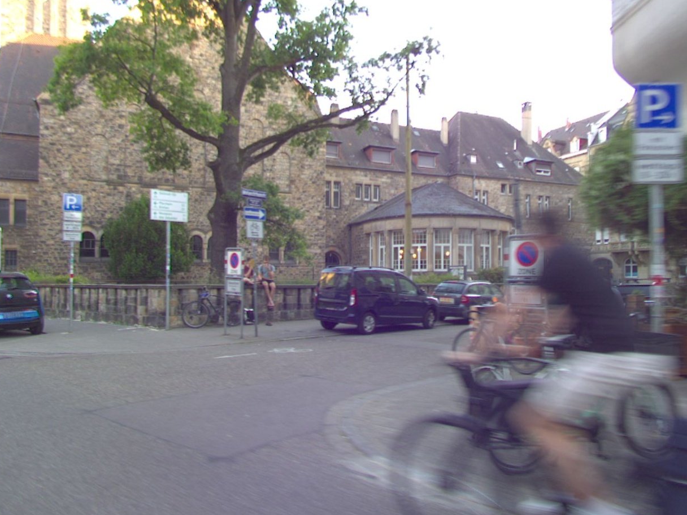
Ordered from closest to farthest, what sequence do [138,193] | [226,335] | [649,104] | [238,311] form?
1. [649,104]
2. [226,335]
3. [238,311]
4. [138,193]

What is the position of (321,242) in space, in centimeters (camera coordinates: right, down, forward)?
(-142, -95, 3679)

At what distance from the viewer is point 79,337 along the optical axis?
13583mm

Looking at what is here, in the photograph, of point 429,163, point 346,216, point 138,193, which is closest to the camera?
point 138,193

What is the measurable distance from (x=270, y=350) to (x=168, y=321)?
4.32 m

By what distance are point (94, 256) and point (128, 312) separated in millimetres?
18142

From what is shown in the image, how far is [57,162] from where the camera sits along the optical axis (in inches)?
1235

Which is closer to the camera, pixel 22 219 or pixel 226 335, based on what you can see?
pixel 226 335

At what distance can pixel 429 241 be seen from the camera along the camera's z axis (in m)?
33.5

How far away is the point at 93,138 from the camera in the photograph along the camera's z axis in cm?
3211

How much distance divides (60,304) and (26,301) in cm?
537

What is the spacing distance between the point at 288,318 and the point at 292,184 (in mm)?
19485

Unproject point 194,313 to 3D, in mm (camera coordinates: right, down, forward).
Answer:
(-3997, 1471, 15461)

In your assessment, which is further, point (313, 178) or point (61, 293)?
point (313, 178)

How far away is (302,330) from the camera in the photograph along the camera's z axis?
16.0 meters

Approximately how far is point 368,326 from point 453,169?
3023 cm

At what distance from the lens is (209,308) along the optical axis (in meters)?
15.8

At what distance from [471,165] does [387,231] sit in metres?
12.5

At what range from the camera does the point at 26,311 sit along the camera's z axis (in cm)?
1402

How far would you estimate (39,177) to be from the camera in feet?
102

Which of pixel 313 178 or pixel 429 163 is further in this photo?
pixel 429 163

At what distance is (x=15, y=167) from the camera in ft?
113

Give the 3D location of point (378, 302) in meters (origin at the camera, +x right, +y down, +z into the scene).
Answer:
(0.96, 1.20, 15.36)
